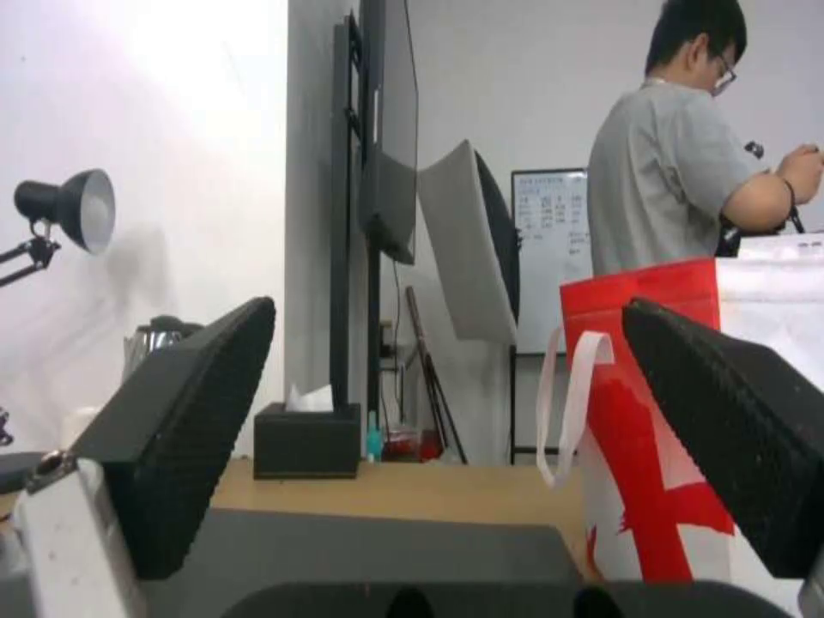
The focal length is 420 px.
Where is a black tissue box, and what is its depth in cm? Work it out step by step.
Location: (299, 445)
Edge pixels: (254, 441), (360, 441)
Apparent size = 360 − 254 = 106 px
Actual size ≈ 20.6 cm
Distance = focal length × actual size ÷ apparent size = 420 × 20.6 ÷ 106 = 81.6 cm
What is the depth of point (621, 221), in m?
1.14
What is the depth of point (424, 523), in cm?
66.0
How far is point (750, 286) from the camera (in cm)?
32.5
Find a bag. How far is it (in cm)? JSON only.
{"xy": [659, 526], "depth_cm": 34.6}
